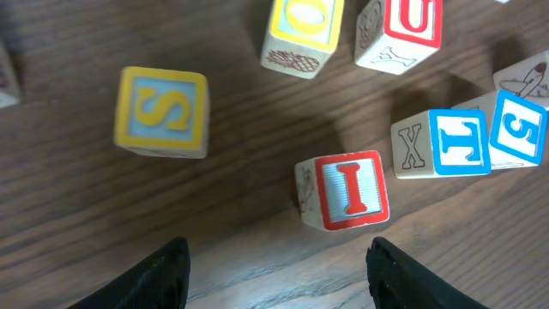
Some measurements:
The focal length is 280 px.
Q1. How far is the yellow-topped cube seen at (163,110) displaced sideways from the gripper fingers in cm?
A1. left 4.0

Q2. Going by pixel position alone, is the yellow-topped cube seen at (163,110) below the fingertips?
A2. no

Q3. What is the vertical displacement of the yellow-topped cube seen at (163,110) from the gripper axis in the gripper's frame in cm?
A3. up 4.2

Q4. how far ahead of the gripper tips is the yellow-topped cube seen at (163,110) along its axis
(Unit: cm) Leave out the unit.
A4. 2.7

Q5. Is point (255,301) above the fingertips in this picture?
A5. no

